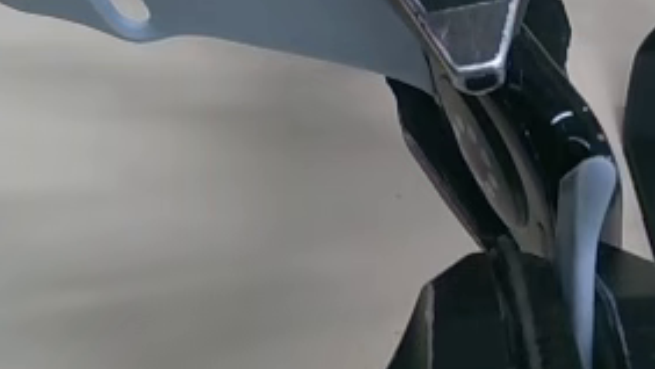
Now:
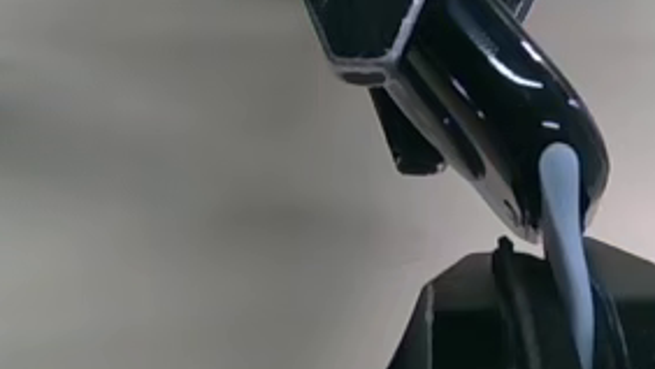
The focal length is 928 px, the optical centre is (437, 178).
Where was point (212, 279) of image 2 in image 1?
out of view
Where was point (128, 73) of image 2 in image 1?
[161, 291]
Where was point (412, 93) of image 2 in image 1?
moved
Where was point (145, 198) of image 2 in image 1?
out of view
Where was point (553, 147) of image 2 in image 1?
moved
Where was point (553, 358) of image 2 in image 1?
on the gripper
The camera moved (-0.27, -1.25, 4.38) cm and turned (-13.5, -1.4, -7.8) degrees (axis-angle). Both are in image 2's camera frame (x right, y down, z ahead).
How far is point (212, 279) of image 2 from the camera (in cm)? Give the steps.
In image 1: out of view, so can't triangulate
Depth by eye ≈ 14.1 cm
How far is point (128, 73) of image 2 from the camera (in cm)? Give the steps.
In image 1: (161, 291)
Lens distortion: small
With the camera's turn undone = (161, 291) rotated by (13.5, 1.4, 7.8) degrees = (187, 35)
Disparity in x = 187 - 128 = 59 px
Pixels from centre = 187 - 437 = -250 px
Depth = (focal length * move right - pixels from centre * move ahead) / disparity = (928 * (-0.27) - (-250) * 4.38) / 59 = (-250.56 - (-1095)) / 59 = 844.44 / 59 = 14.3 cm
